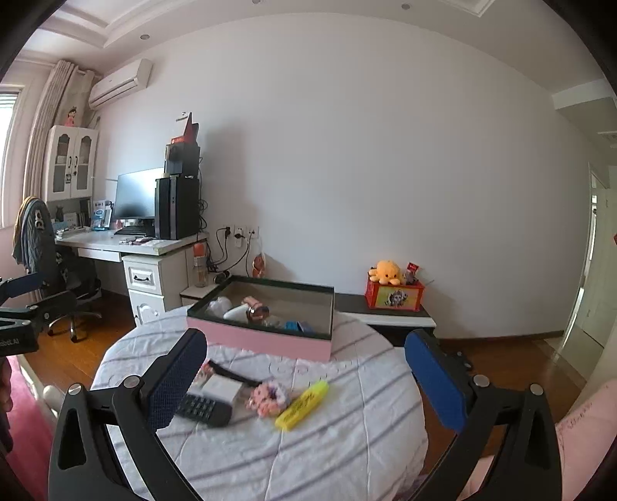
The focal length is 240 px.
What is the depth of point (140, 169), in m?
1.495
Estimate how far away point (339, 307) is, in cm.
134.2
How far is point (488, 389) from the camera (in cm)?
5.4
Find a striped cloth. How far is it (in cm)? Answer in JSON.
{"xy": [363, 444], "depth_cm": 22.6}
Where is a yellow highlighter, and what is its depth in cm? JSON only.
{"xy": [313, 395], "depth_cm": 30.1}
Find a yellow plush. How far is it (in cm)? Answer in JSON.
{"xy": [386, 273], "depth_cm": 130.3}
